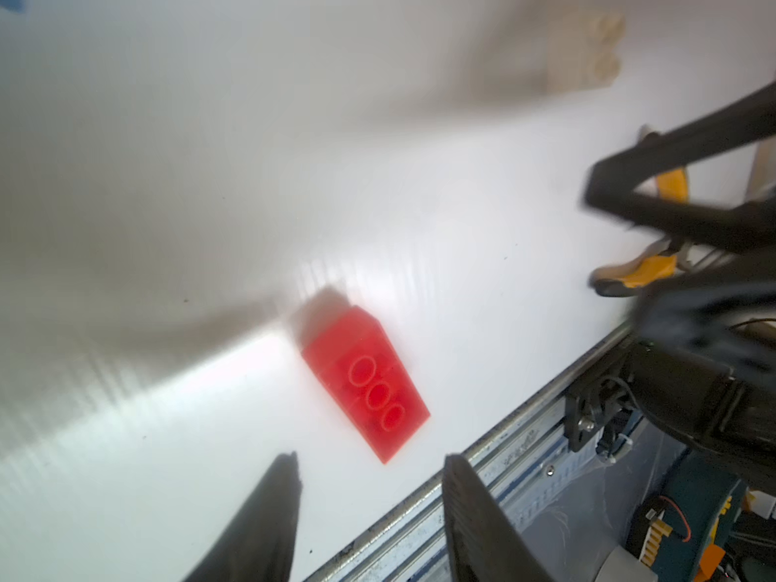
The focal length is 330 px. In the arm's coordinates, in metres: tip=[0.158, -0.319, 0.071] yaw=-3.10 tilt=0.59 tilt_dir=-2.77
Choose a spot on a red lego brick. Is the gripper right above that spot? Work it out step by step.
Red lego brick: at (351, 356)
Where the gripper would land: (298, 371)
Offset right in the image ≈ 0.016 m
Offset up in the image ≈ 0.012 m
Image right, in the arm's axes = (cos(yaw), sin(yaw)) = (cos(-3.10), sin(-3.10)) = (-0.999, -0.042)
Image up, in the arm's axes = (-sin(yaw), cos(yaw)) = (0.042, -0.999)
Move = offset right × image right + offset up × image up = 0.016 × (-0.999, -0.042) + 0.012 × (0.042, -0.999) = (-0.015, -0.013) m
Goal = tip + move = (0.158, -0.319) + (-0.015, -0.013) = (0.143, -0.332) m
Length of the move = √((-0.015)² + (-0.013)²) = 0.01985 m
Lined up (within 0.02 m)? 0.01985 < 0.02, so yes
